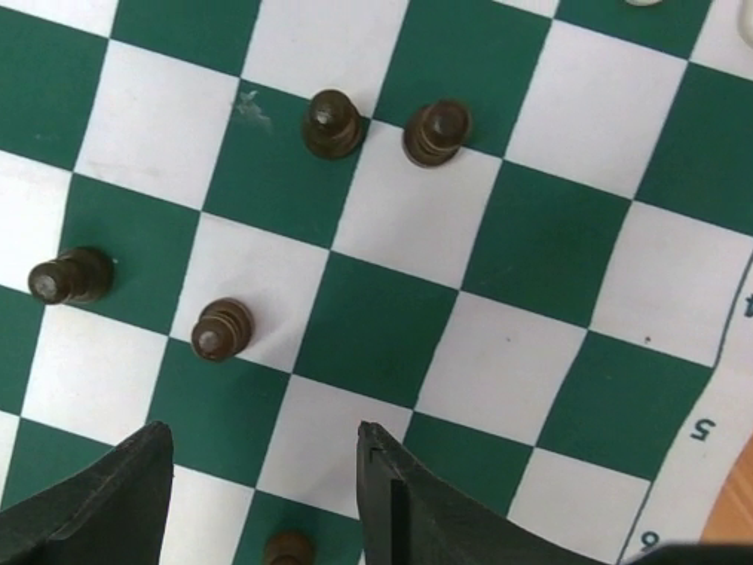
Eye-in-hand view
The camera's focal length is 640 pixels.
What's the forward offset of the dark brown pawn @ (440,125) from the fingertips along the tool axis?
53 mm
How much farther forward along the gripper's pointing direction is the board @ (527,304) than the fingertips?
44 mm
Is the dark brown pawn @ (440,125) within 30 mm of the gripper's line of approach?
no
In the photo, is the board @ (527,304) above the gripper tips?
yes
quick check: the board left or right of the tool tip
right
